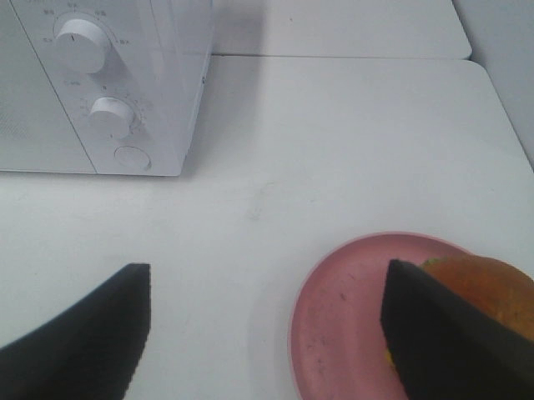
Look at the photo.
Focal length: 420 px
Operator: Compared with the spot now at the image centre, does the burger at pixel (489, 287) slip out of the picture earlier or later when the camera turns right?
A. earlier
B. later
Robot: B. later
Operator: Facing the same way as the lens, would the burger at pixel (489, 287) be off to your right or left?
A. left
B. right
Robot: B. right
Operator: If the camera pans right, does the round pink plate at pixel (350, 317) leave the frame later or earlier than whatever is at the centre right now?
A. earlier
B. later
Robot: B. later
